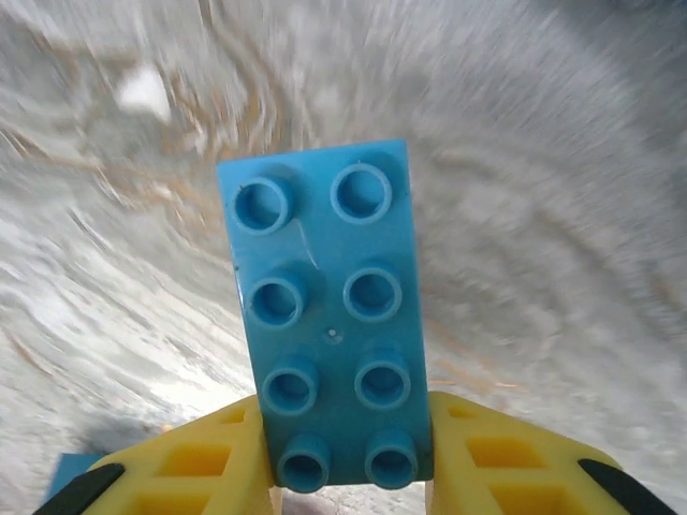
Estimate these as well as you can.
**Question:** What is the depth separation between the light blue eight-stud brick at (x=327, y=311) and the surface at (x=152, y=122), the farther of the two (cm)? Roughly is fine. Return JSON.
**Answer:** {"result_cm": 8}

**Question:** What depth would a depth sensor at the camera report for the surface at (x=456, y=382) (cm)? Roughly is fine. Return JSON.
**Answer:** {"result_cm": 15}

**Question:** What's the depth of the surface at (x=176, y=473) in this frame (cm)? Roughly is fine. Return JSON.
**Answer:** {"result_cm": 7}

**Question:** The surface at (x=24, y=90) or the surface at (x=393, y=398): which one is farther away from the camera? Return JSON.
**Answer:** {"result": "surface at (x=24, y=90)"}

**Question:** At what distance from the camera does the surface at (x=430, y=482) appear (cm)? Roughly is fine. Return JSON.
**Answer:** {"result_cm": 8}

